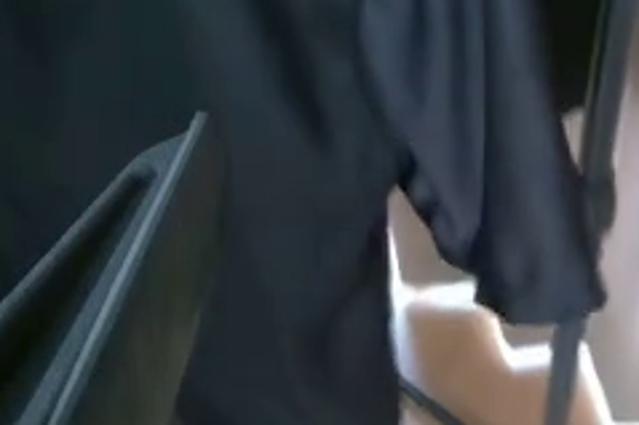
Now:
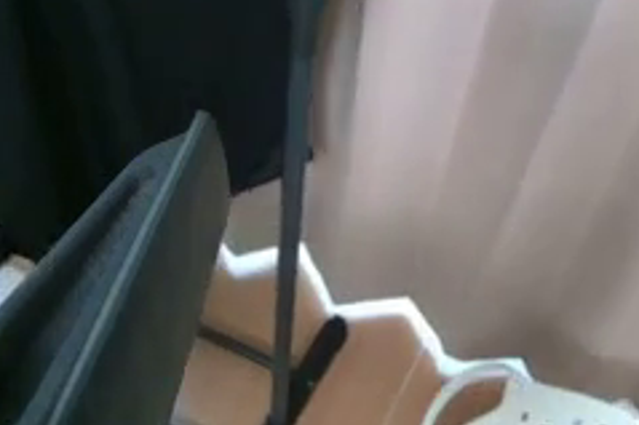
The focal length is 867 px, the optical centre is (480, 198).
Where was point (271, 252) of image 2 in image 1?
[545, 348]
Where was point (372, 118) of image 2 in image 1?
out of view
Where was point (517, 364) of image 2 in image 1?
out of view
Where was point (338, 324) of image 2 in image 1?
out of view
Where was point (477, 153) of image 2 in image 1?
out of view
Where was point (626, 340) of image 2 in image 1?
out of view
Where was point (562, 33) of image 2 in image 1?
out of view
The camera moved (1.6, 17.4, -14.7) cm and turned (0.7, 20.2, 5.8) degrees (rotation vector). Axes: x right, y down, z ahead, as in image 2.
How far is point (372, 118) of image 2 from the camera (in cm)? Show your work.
Same point in image 1: out of view, so can't triangulate
Depth by eye ≈ 112.9 cm
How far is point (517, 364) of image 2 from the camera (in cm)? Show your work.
Same point in image 1: out of view, so can't triangulate
Depth by eye ≈ 139.2 cm
